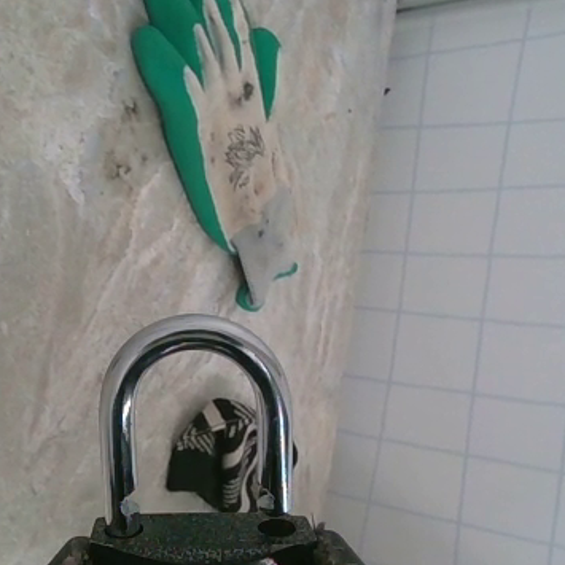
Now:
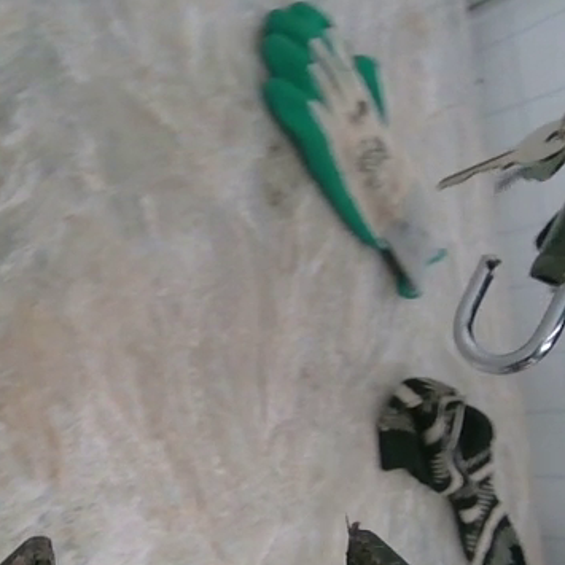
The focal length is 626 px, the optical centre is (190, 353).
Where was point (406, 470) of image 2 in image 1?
[194, 492]
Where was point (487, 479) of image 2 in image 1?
hidden
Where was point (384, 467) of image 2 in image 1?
[169, 487]
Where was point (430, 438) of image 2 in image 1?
[229, 462]
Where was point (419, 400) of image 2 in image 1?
[223, 425]
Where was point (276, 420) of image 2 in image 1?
[49, 431]
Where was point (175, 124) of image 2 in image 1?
out of view
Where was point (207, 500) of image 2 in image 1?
out of view
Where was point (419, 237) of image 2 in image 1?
[273, 247]
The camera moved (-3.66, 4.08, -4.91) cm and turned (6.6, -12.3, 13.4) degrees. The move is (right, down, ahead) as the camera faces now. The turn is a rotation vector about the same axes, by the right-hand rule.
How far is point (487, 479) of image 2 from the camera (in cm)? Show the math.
Same point in image 1: hidden, so can't triangulate
Estimated depth ≈ 51.1 cm
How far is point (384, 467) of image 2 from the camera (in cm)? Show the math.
Same point in image 1: (169, 487)
Lens distortion: small
Corrected for the turn = (169, 487) rotated by (-6.6, 12.3, -13.4) degrees = (348, 553)
Parallax in y = 553 - 467 = 86 px
Pixels from centre = 553 - 353 = 200 px
Depth = (focal length × move down - pixels from centre × move ahead) / parallax = (626 × 4.08 - 200 × (-4.91)) / 86 = (2554.08 - (-982)) / 86 = 3536.08 / 86 = 41.1 cm
